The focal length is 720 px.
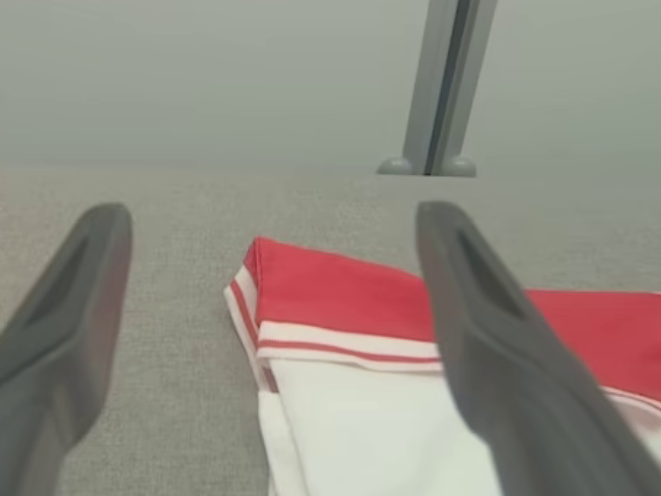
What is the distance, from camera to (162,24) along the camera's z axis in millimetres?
699

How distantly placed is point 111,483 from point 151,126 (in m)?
0.569

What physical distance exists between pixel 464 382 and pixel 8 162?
2.539 feet

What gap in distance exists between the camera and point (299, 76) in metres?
0.747

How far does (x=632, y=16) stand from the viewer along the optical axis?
0.756 meters

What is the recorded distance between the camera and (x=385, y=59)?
749 mm

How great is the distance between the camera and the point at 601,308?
1.105ft

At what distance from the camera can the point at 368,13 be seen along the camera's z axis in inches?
28.31

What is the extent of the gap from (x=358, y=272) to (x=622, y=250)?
18.9 centimetres

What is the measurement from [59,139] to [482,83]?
46.6cm

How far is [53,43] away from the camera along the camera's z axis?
69.7 centimetres

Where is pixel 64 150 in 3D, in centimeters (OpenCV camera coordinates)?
(-29.2, -10.6, 76.5)

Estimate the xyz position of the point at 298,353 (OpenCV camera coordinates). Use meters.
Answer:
(-0.013, 0.040, 0.280)

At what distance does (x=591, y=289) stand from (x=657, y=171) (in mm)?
553

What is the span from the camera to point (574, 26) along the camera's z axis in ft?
2.486

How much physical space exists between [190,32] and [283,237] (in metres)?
0.398

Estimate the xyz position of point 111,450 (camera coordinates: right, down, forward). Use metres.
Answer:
(-0.078, 0.071, 0.257)

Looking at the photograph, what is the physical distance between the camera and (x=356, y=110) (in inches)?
30.56
